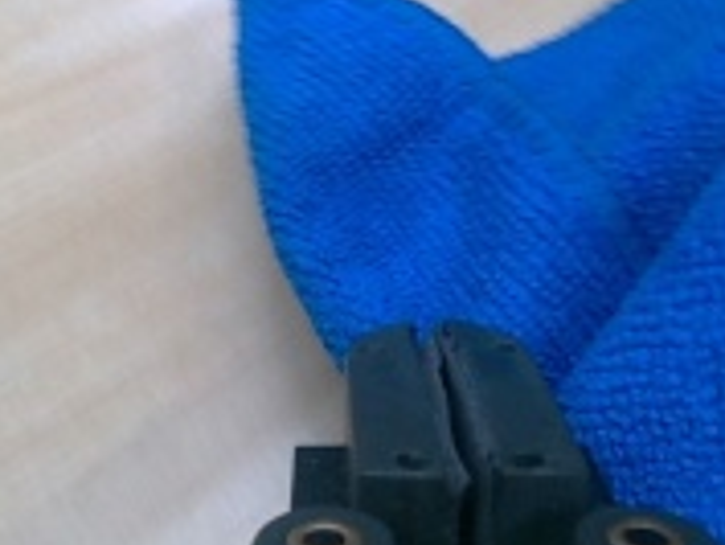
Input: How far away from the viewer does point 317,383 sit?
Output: about 14.8 cm
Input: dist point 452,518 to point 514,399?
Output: about 1.7 cm
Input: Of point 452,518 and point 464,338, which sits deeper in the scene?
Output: point 464,338
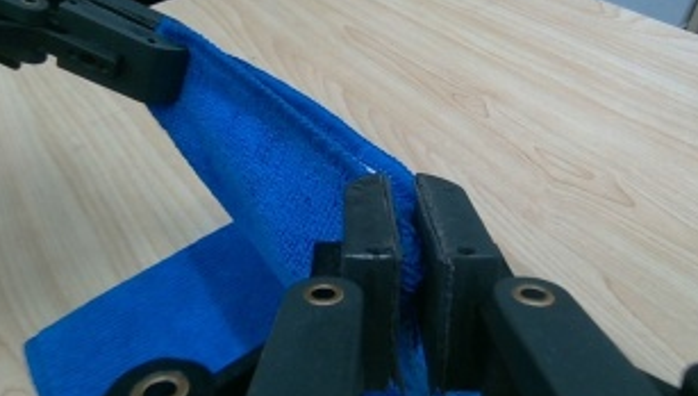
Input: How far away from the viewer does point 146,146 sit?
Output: about 31.5 cm
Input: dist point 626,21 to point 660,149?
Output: about 15.2 cm
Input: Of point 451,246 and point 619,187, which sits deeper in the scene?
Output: point 619,187
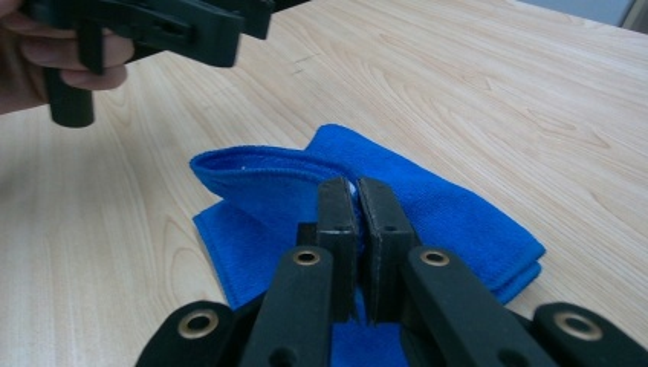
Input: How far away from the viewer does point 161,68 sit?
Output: about 39.3 cm
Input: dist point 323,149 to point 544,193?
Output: about 14.6 cm
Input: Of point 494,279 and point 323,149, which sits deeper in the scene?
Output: point 323,149
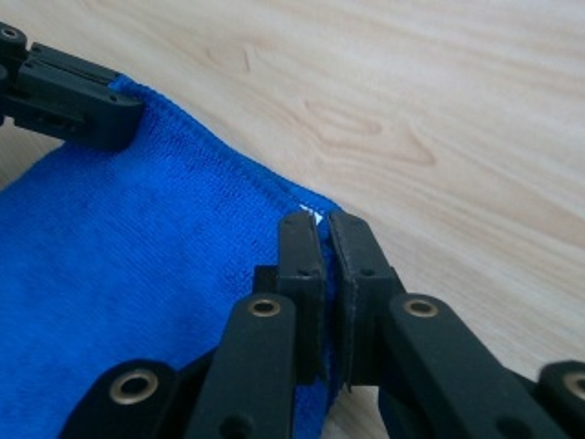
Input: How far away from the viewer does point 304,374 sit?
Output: about 7.8 cm
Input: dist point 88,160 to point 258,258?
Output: about 9.2 cm
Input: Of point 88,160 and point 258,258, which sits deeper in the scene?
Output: point 88,160
